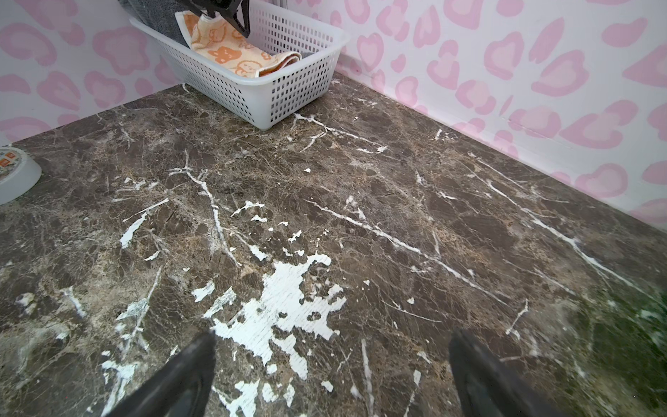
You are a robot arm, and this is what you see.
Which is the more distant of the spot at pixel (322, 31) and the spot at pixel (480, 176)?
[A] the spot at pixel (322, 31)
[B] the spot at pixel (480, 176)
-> [A]
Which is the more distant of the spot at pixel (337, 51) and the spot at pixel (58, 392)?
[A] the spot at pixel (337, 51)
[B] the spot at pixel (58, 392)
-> [A]
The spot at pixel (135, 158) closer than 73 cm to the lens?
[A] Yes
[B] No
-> [A]
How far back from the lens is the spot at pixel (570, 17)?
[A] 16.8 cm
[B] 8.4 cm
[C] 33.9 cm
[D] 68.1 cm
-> [C]
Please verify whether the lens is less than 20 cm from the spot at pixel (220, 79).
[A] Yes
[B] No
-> [B]
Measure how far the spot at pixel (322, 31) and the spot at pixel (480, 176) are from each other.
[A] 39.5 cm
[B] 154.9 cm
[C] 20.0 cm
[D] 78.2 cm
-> [A]
